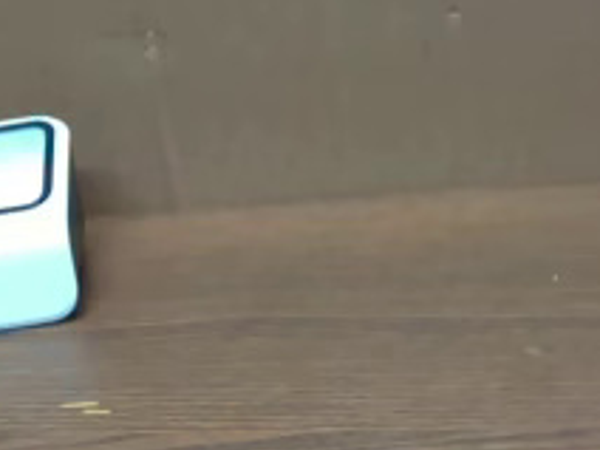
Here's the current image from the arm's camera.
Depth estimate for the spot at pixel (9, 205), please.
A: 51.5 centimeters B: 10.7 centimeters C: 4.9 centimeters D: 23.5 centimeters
A
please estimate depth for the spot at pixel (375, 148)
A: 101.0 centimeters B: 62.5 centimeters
B
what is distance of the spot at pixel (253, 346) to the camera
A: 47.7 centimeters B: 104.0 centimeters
A
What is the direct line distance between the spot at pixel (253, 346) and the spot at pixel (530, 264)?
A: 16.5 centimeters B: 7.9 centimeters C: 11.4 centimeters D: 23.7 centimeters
A
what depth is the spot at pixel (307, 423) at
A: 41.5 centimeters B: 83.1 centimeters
A
